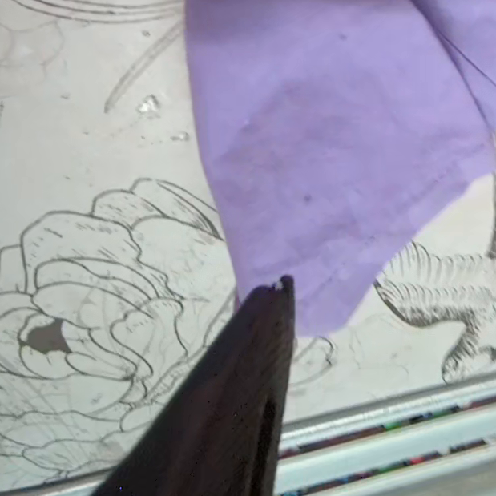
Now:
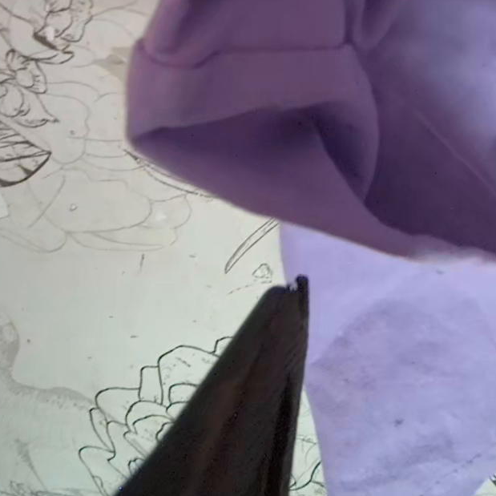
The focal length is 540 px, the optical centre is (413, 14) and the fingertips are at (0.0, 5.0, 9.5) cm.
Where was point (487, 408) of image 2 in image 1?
[386, 183]
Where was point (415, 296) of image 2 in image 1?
[318, 72]
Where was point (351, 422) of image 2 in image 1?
[261, 206]
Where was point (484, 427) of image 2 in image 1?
[384, 202]
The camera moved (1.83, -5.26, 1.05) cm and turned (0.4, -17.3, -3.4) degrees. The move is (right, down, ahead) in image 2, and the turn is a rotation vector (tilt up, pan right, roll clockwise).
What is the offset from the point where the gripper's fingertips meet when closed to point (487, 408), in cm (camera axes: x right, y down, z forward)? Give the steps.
Match in image 1: (386, 183)
Lens distortion: small
With the camera's turn undone = (386, 183) rotated by (-0.4, 17.3, 3.4) degrees = (541, 195)
Parallax in y = 195 - 408 = -213 px
Pixels from centre = 195 - 14 = 181 px
Depth = (focal length * move down - pixels from centre * move ahead) / parallax = (540 * (-5.26) - 181 * 1.05) / (-213) = (-2840.4 - 190.05) / (-213) = -3030.45 / (-213) = 14.2 cm
Right of the camera ≈ 2.0 cm
Down from the camera ≈ 9.7 cm
Offset = (right, down, depth) - fingertips = (2.0, 9.7, 14.2) - (0.0, 5.0, 9.5) = (2.0, 4.7, 4.7) cm
Between the fingers? no
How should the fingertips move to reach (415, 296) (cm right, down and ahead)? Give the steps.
Match in image 1: (318, 72)
Lens distortion: small
With the camera's turn undone = (318, 72) rotated by (-0.4, 17.3, 3.4) degrees = (479, 75)
Parallax in y = 75 - 296 = -221 px
Pixels from centre = 75 - 14 = 61 px
Depth = (focal length * move down - pixels from centre * move ahead) / parallax = (540 * (-5.26) - 61 * 1.05) / (-221) = (-2840.4 - 64.05) / (-221) = -2904.45 / (-221) = 13.1 cm
Right of the camera ≈ 0.1 cm
Down from the camera ≈ 6.4 cm
Offset = (right, down, depth) - fingertips = (0.1, 6.4, 13.1) - (0.0, 5.0, 9.5) = (0.1, 1.4, 3.6) cm
Between the fingers? no
